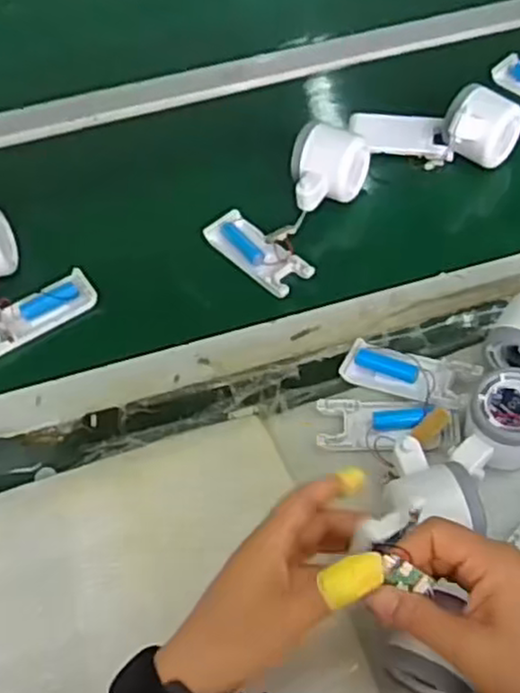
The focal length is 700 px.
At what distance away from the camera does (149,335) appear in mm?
621

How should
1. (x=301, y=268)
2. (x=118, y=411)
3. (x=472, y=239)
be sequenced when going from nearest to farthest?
(x=118, y=411), (x=301, y=268), (x=472, y=239)

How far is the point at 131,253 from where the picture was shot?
2.159ft

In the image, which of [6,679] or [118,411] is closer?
[6,679]

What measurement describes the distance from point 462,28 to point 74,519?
627mm

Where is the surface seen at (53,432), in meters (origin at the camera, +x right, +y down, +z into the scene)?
(-0.154, 0.069, 0.559)

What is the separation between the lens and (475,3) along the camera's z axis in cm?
80.0

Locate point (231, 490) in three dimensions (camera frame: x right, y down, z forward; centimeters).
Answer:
(-1.9, 10.3, 49.4)

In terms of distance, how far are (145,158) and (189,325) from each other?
0.198m

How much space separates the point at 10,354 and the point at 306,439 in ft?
0.858

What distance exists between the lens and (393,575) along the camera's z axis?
352 millimetres

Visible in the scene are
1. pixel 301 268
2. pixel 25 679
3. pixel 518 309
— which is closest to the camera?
pixel 25 679

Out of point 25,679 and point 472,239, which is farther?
point 472,239

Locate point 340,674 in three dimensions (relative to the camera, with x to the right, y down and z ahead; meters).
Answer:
(0.049, 0.204, 0.408)

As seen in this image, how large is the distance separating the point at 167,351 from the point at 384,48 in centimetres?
40.4

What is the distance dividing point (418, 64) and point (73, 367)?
45.1cm

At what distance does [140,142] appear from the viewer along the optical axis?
2.445ft

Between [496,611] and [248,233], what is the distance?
0.419 meters

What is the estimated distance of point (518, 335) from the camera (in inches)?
19.77

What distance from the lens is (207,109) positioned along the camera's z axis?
0.761 metres

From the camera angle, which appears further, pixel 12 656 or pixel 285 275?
pixel 285 275

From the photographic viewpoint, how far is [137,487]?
50.6 centimetres

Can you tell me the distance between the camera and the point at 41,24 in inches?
35.79
